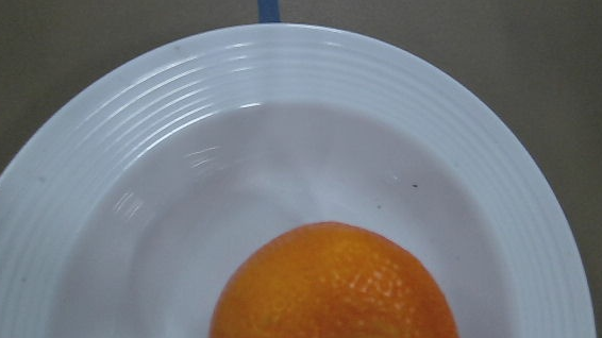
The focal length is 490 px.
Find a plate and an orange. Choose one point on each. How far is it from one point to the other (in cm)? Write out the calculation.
Plate: pixel (111, 156), depth ~ 16.4 cm
Orange: pixel (333, 316), depth ~ 13.4 cm
Gap in the image plane ~ 8.3 cm
Depth gap = 16.4 - 13.4 = 3.0 cm
Distance = sqrt(gap in the image plane**2 + depth gap**2) = sqrt(8.3**2 + 3.0**2) = 8.8 cm
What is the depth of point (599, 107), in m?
0.257
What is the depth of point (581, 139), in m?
0.250
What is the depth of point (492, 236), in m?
0.193
